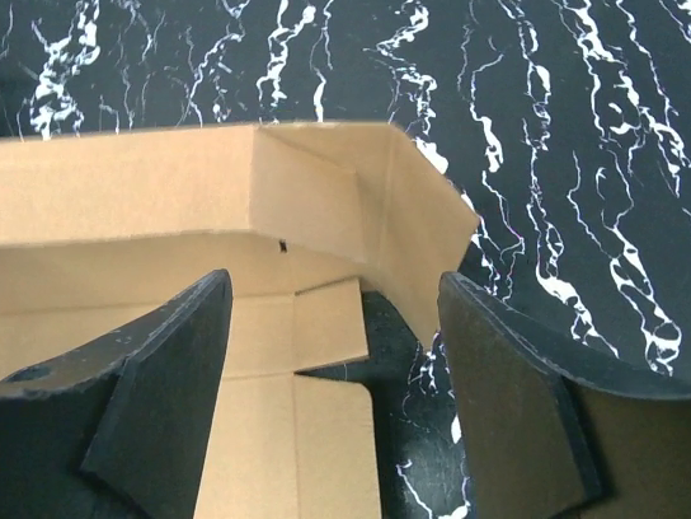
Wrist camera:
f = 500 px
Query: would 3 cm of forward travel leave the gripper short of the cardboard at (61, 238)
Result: Yes.
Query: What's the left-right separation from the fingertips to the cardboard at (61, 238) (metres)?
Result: left 0.113
